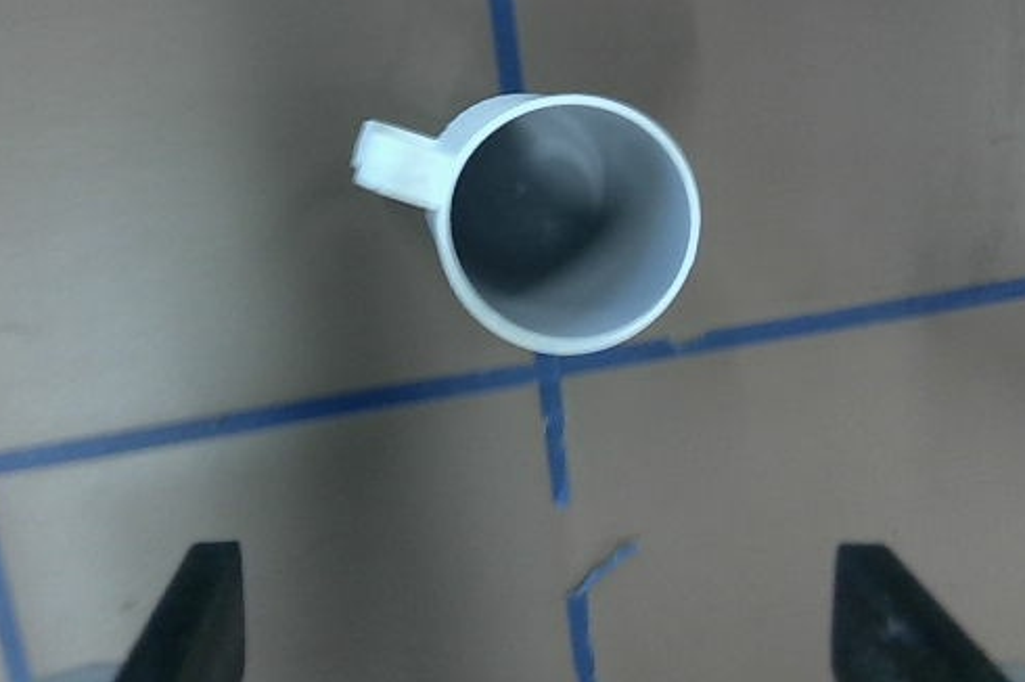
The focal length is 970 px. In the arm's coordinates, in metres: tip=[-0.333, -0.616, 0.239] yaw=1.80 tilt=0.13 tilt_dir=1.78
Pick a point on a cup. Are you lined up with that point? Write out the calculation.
Cup: pixel (559, 199)
Where the gripper would land: (415, 293)
Error right in the picture ≈ 0.060 m
Error up in the picture ≈ 0.037 m
Picture right, in the arm's axes = (cos(yaw), sin(yaw)) = (cos(1.80), sin(1.80)) = (-0.227, 0.974)
Picture up, in the arm's axes = (-sin(yaw), cos(yaw)) = (-0.974, -0.227)
Move = error right × picture right + error up × picture up = 0.060 × (-0.227, 0.974) + 0.037 × (-0.974, -0.227) = (-0.050, 0.050) m
New position = tip + move = (-0.333, -0.616) + (-0.050, 0.050) = (-0.383, -0.566) m
Distance to move = √((-0.050)² + 0.050²) = 0.071 m
Lined up (within 0.02 m)? 0.071 ≥ 0.02, so no
